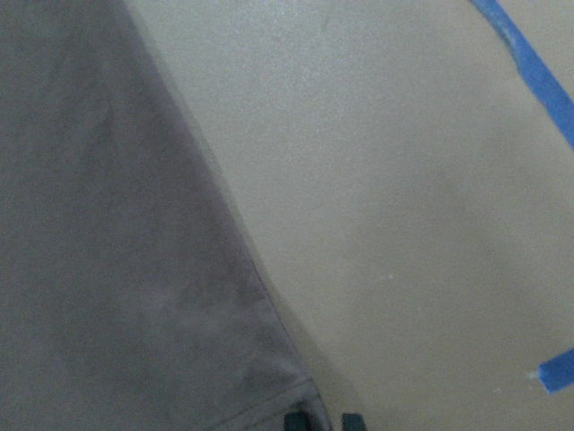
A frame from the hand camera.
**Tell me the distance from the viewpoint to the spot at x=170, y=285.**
0.176 m

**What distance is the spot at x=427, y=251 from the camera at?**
0.161 m

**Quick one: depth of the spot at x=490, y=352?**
0.152 m

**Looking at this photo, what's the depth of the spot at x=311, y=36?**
0.183 m

